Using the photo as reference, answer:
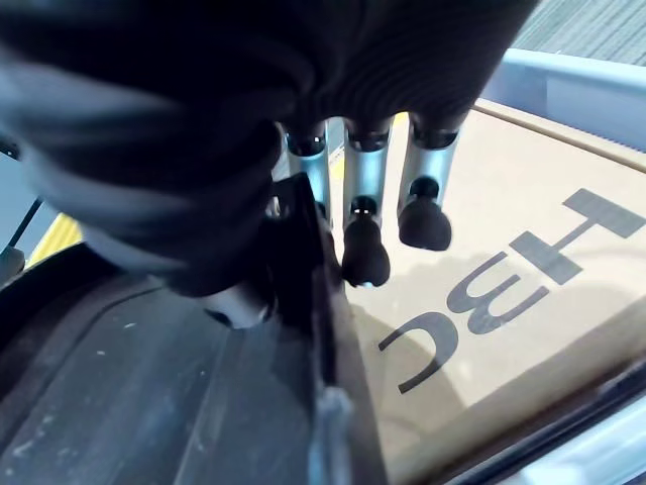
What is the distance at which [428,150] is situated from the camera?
0.104 m

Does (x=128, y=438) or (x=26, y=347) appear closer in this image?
(x=128, y=438)

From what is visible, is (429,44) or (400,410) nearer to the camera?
(429,44)

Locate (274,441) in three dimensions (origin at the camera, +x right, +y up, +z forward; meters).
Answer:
(-0.009, -0.049, 0.086)

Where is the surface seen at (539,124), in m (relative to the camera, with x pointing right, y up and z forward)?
(0.180, 0.104, 0.247)

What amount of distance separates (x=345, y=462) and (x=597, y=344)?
0.186 m

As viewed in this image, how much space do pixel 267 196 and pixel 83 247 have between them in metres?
0.126

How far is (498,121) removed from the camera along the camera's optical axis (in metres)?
0.274

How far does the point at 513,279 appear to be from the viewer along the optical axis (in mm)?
210

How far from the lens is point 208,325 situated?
11.6 cm

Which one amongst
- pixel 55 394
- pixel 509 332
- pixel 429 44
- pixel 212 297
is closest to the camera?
pixel 429 44

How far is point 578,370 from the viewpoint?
17.1cm

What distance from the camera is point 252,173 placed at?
6.3cm

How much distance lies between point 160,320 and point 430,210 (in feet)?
0.373

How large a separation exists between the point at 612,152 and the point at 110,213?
28.1 cm

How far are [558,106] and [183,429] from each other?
1.528 ft

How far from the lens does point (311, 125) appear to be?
0.089 metres

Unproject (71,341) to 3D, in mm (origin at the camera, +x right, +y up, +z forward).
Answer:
(-107, -37, 143)

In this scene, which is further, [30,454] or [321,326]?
[30,454]

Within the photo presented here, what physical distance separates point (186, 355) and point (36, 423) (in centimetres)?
8.3

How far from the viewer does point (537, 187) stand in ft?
0.741

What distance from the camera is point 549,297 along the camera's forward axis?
192mm

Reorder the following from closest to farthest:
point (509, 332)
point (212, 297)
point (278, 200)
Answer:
point (212, 297), point (278, 200), point (509, 332)
